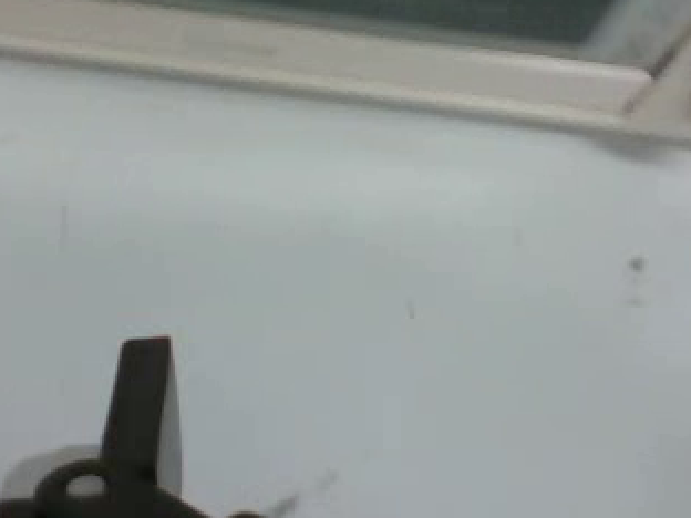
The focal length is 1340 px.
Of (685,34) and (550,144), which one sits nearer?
(685,34)

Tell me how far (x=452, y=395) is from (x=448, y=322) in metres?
0.037

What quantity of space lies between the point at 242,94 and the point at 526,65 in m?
0.152

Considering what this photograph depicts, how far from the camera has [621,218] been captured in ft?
2.338

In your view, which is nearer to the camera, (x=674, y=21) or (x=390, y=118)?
(x=674, y=21)

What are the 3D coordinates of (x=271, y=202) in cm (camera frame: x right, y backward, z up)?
(-3.8, -68.3, 2.9)

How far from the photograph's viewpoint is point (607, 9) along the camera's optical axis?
598 mm

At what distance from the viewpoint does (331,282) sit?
674 mm

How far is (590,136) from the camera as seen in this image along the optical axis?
2.386 feet

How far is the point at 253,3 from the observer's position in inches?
24.16

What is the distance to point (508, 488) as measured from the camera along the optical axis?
2.142 feet

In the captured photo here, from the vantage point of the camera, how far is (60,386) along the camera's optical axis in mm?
634

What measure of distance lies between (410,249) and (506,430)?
0.334ft

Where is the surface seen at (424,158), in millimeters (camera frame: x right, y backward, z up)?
(41, -706, 53)

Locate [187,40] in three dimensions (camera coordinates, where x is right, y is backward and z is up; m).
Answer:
(-0.077, -0.646, 0.107)

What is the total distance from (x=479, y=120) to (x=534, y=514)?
0.682ft

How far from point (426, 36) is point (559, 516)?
0.237 m

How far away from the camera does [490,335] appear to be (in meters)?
0.678

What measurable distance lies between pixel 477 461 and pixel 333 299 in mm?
104

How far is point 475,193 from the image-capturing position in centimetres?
70.4

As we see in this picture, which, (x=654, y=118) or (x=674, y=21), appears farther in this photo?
(x=654, y=118)
